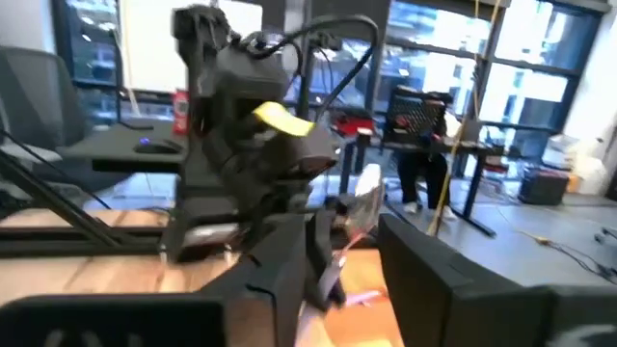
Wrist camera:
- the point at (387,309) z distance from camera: 47.3 cm.
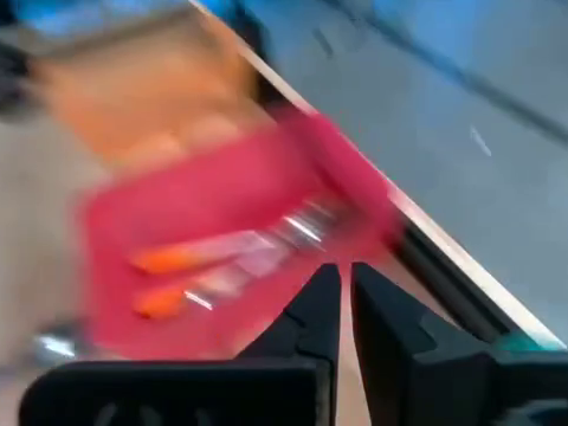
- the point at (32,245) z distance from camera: 33.2 cm.
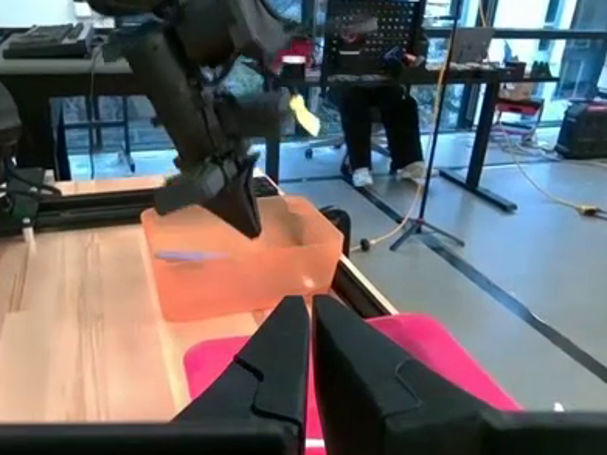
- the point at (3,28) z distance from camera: 258.9 cm.
